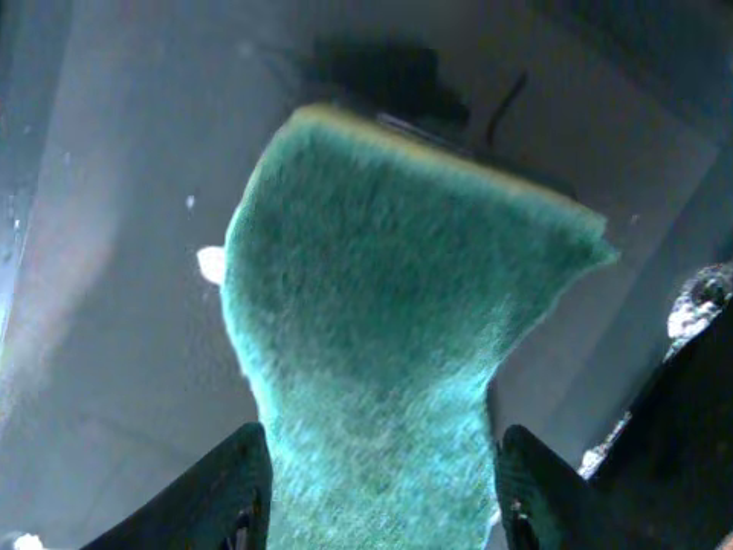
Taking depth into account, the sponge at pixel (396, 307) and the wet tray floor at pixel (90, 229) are 72 millimetres apart.
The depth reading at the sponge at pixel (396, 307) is 95 millimetres.
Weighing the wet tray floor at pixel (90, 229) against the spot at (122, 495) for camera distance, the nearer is the wet tray floor at pixel (90, 229).
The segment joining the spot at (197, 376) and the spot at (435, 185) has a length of 80 millimetres.
